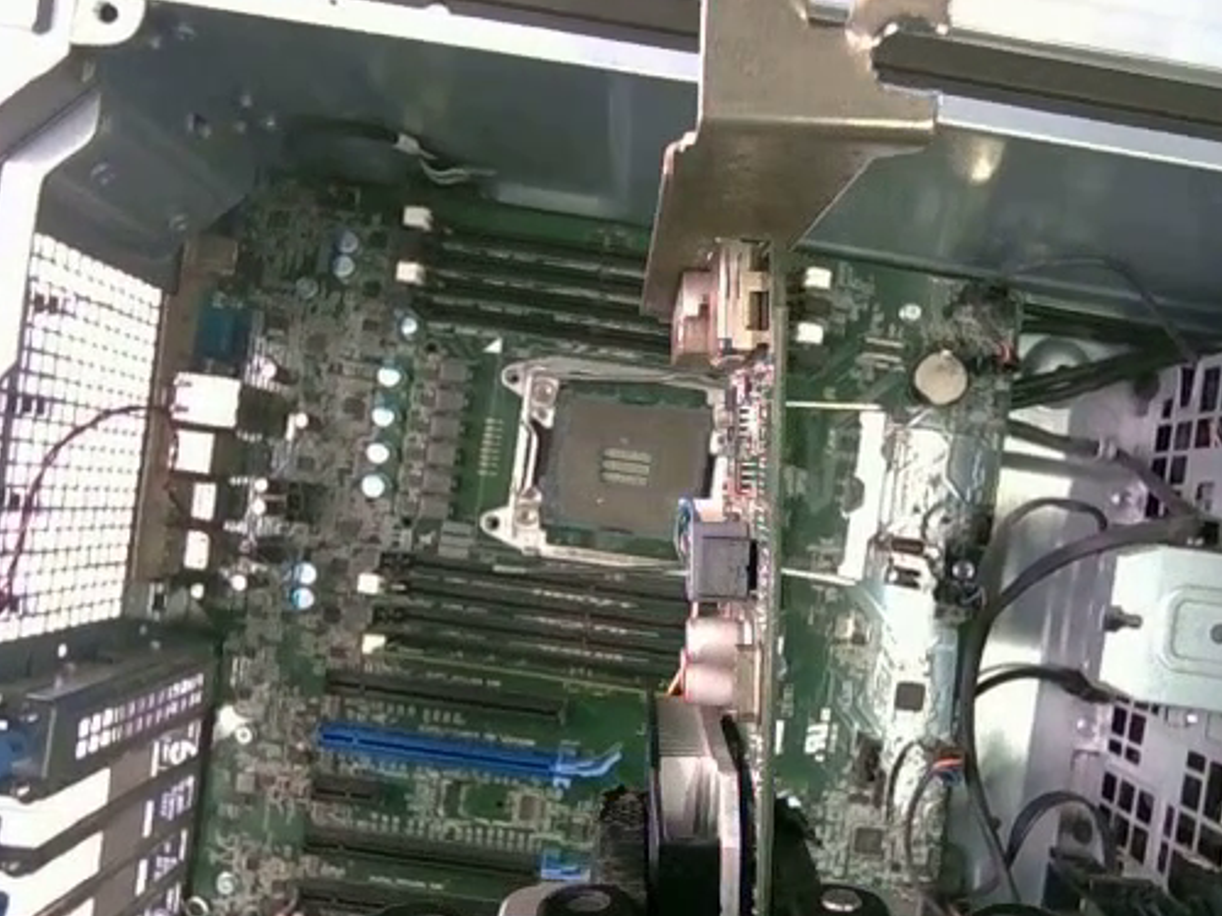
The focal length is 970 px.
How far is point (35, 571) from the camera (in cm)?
27.3
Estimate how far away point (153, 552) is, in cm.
34.0
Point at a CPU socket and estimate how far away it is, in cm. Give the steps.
Location: (618, 439)
Opposite edges: (590, 560), (618, 364)
Size in pixels = √((618 - 590)² + (560 - 364)²) = 198 px
Actual size ≈ 7.5 cm
Depth = focal length × actual size / size in pixels = 970 × 7.5 / 198 = 36.7 cm
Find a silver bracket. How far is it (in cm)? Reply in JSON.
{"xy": [1210, 635], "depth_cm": 29.5}
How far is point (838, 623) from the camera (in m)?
0.371
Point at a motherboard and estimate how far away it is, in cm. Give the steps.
Location: (444, 574)
Opposite edges: (187, 586), (978, 586)
Size in pixels = 978 - 187 = 791 px
Actual size ≈ 29.8 cm
Depth = focal length × actual size / size in pixels = 970 × 29.8 / 791 = 36.5 cm
